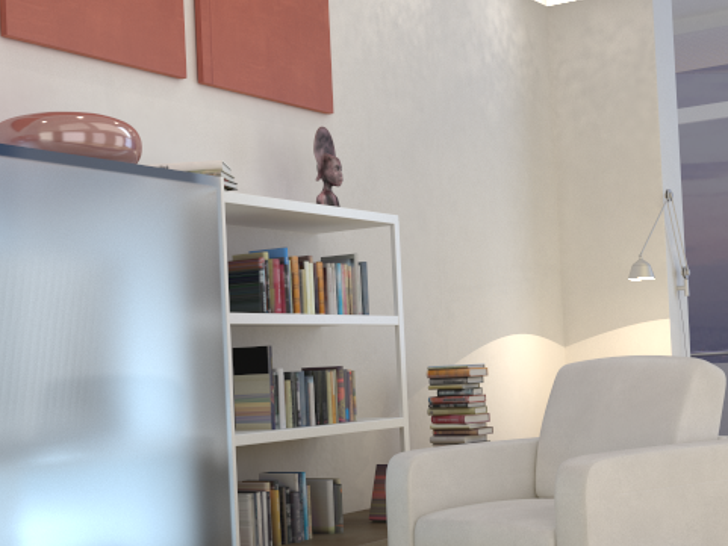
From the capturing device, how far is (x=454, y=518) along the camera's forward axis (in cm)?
424

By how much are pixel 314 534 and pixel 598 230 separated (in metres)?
3.73

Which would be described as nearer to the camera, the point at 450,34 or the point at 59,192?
the point at 59,192

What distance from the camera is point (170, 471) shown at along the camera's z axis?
4.38 m

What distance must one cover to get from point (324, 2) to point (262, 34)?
1.92 feet

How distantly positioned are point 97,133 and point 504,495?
1.85 m

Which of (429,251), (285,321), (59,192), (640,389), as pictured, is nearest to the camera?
(59,192)

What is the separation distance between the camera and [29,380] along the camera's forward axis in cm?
389

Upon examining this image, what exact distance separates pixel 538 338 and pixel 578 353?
42 cm

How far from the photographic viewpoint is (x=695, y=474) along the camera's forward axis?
13.4 ft

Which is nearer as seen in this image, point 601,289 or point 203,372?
point 203,372

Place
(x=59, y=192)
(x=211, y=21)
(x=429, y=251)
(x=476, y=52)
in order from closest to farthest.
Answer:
(x=59, y=192) → (x=211, y=21) → (x=429, y=251) → (x=476, y=52)

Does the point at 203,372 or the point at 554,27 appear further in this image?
the point at 554,27

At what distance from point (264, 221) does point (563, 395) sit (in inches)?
66.9

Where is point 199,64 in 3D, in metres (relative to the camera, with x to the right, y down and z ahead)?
(-0.71, -0.89, 5.75)

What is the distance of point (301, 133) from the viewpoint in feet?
21.0

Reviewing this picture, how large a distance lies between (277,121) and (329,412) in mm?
1422

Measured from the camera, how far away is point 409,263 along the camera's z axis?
716 cm

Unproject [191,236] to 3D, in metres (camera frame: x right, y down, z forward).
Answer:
(-0.59, -0.12, 4.57)

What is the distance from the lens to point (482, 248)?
7.89 metres

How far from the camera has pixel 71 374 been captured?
159 inches

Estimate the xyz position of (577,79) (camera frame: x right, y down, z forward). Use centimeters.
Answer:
(138, -125, 881)

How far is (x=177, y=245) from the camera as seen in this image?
4.51m
